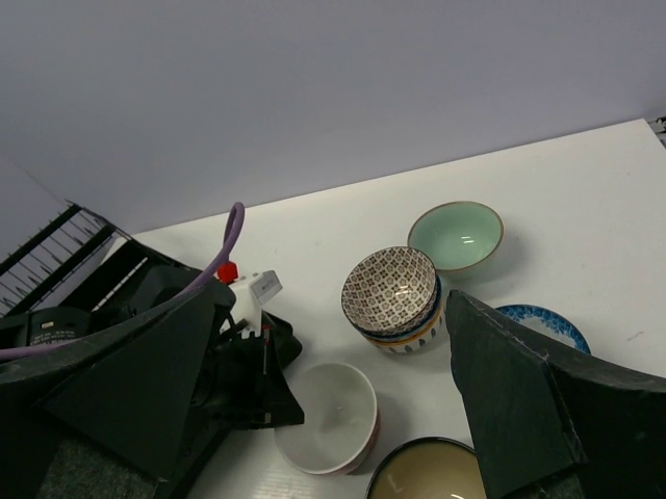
- Would a person facing the camera need to reach to their left to get the blue-and-white bowl at (x=535, y=317)?
A: no B: yes
- B
- Compared with the spot now at the image centre, does the mint green bowl at (x=459, y=234) slip out of the picture later or earlier when the camera turns left?
A: later B: earlier
- B
